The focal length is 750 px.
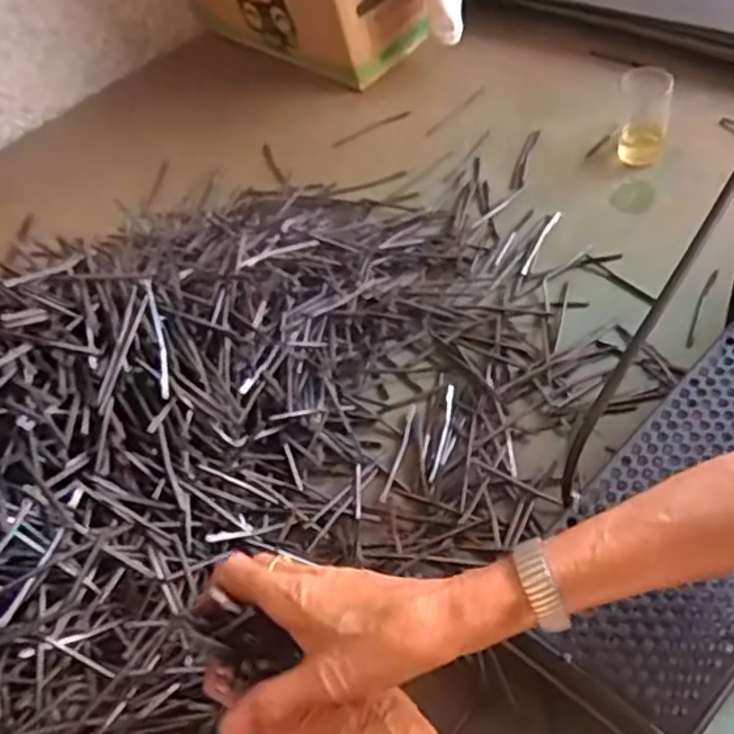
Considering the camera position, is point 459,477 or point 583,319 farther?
point 583,319

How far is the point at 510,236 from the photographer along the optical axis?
78.2 centimetres

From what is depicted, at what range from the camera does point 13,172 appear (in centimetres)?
106.6

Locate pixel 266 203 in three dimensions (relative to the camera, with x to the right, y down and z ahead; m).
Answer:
(-0.097, -0.172, 0.900)

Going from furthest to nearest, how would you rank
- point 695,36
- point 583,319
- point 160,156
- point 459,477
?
point 160,156 > point 695,36 > point 583,319 > point 459,477

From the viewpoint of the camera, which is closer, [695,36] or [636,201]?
[636,201]

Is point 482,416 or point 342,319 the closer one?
point 482,416

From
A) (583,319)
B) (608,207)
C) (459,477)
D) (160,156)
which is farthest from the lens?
(160,156)

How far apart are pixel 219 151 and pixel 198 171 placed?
0.116ft

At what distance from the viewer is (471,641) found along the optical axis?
35.2 centimetres

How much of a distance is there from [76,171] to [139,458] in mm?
562

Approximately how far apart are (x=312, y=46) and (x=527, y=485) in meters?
0.703

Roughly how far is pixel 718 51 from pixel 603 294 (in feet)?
1.306

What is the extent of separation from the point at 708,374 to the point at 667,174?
36.1 cm

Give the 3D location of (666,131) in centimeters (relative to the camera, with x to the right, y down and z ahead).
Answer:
(34.2, -26.1, 83.6)

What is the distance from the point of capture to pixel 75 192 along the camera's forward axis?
3.345 feet

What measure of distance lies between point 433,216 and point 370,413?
0.261 m

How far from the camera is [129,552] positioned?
53.5cm

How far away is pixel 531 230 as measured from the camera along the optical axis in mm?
785

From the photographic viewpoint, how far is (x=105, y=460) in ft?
1.916

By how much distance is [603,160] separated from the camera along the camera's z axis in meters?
0.824

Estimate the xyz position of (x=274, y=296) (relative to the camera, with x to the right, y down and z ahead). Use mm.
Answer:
(-72, -56, 705)

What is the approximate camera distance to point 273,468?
0.625 m
